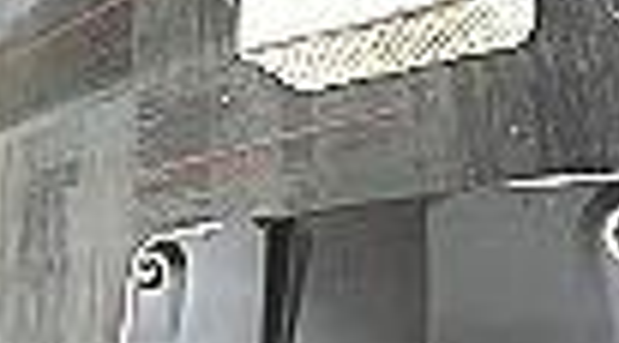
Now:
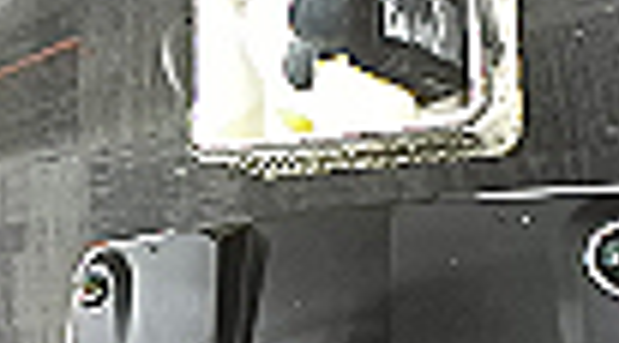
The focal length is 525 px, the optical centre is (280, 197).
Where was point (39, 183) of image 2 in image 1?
[93, 123]
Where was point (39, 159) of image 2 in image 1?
[93, 102]
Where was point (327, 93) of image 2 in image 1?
out of view
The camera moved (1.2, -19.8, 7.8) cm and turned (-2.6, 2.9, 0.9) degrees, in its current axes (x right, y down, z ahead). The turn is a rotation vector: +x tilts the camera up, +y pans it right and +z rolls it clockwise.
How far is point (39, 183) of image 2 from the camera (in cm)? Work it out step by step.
In image 1: (93, 123)
Lens distortion: small
Without the rotation = (93, 123) rotated by (2.6, -2.9, -0.9) degrees = (60, 100)
Disparity in y = 100 − 183 = -83 px
Pixels from centre = 100 − 197 = -97 px
Depth = (focal length × move down − pixels from centre × move ahead) / disparity = (525 × (-19.8) − (-97) × 7.8) / (-83) = (-10395 − (-756.6)) / (-83) = -9638.4 / (-83) = 116.1 cm
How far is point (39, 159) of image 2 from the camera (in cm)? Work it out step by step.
In image 1: (93, 102)
Lens distortion: small
Without the rotation = (93, 102) rotated by (2.6, -2.9, -0.9) degrees = (59, 78)
Disparity in y = 78 − 159 = -81 px
Pixels from centre = 78 − 197 = -119 px
Depth = (focal length × move down − pixels from centre × move ahead) / disparity = (525 × (-19.8) − (-119) × 7.8) / (-81) = (-10395 − (-928.2)) / (-81) = -9466.8 / (-81) = 116.9 cm
